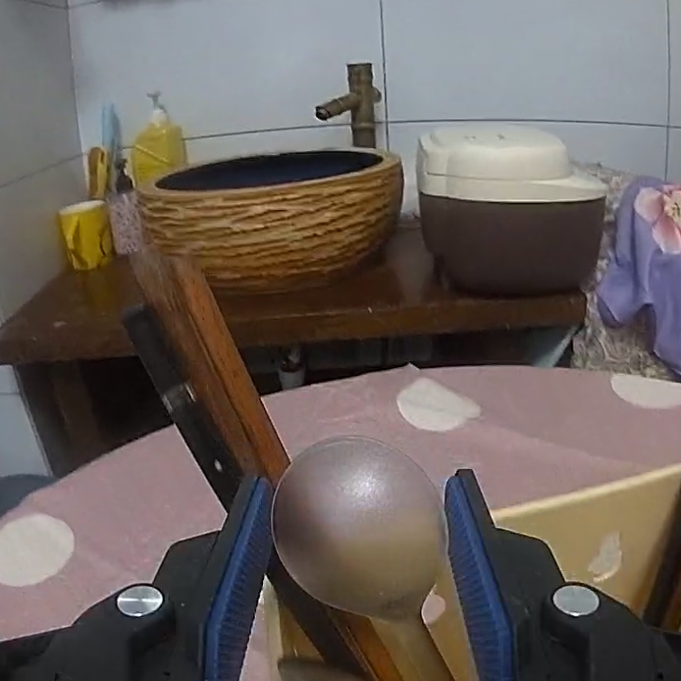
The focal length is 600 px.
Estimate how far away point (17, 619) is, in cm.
29.0
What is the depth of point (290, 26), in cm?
98.6
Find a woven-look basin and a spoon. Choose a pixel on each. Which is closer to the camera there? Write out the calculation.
Woven-look basin: pixel (268, 223), depth ≈ 69.7 cm
Spoon: pixel (355, 515), depth ≈ 11.8 cm
Depths: 11.8 < 69.7
Closer: spoon
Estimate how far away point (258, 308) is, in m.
0.734
